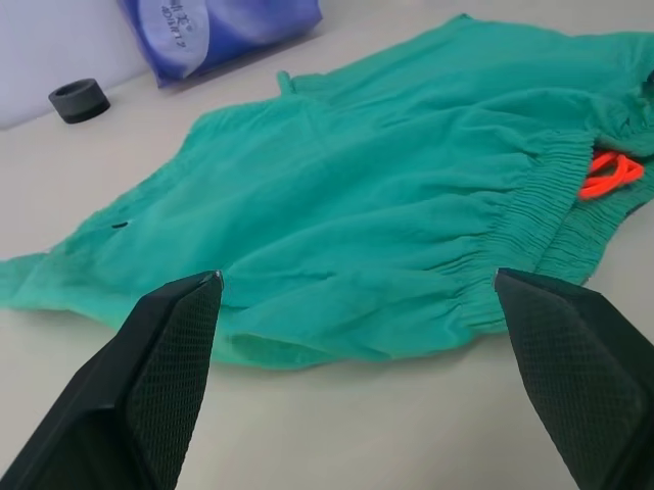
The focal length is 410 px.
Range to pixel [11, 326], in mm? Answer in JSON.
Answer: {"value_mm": 238}
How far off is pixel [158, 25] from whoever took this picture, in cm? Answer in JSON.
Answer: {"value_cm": 48.4}
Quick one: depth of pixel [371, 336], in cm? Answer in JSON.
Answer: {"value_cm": 15.3}
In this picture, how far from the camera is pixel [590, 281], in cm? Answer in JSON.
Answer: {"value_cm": 17.0}
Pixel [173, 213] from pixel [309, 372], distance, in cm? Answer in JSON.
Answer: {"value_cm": 15.1}
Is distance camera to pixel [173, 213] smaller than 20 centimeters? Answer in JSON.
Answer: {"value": false}
